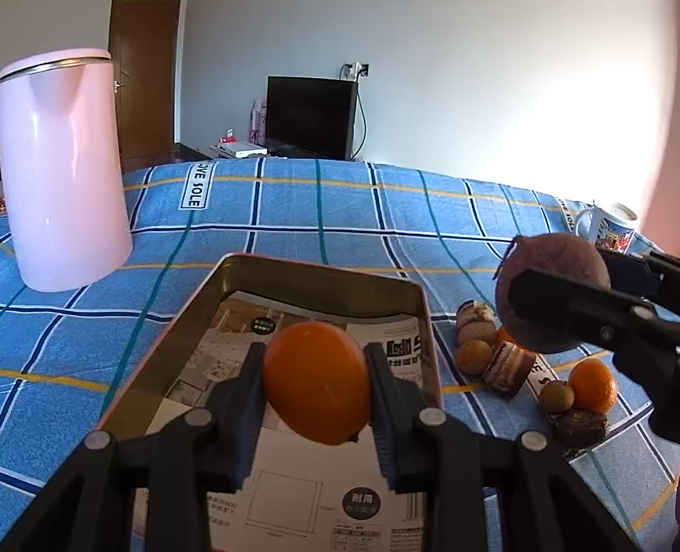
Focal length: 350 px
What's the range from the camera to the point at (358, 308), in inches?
Roughly 10.4 in from the viewpoint.

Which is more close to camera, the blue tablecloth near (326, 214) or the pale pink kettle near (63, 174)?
The pale pink kettle sits closer.

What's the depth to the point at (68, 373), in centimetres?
Approximately 16.8 cm.

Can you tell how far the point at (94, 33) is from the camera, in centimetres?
Maybe 234.4 cm.

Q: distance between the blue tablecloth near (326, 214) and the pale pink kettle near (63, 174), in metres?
Close to 0.298 m.

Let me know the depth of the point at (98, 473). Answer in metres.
That's 0.051 m.

